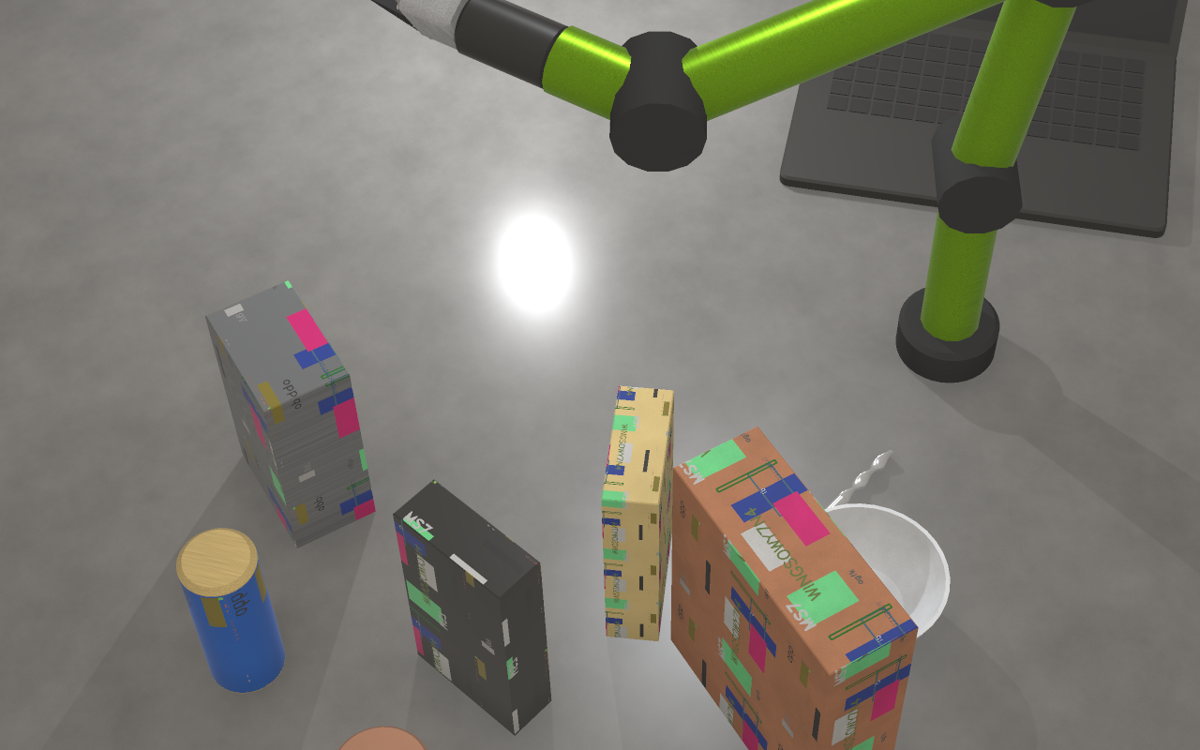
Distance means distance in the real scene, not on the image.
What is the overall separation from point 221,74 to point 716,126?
0.444 m

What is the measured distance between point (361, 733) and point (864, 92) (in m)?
0.792

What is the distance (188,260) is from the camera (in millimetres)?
1650

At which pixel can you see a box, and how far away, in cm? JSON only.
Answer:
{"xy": [292, 412], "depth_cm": 135.8}

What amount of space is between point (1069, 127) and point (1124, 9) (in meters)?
0.132

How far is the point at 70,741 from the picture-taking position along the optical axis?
4.518 feet

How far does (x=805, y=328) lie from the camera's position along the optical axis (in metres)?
1.591

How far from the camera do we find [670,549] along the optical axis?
1464mm

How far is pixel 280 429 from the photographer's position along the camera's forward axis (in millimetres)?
1364

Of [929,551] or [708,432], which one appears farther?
[708,432]

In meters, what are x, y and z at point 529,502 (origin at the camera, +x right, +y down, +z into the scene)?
(-0.053, 0.094, 1.493)

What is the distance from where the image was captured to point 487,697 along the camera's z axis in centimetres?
136.2

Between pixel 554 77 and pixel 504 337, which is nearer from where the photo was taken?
pixel 554 77

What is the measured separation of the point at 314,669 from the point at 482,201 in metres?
0.459

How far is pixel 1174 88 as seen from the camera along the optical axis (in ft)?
5.693

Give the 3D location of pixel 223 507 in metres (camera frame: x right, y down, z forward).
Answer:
(-0.280, 0.099, 1.495)

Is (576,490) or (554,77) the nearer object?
(554,77)

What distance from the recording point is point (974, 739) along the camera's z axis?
1364mm
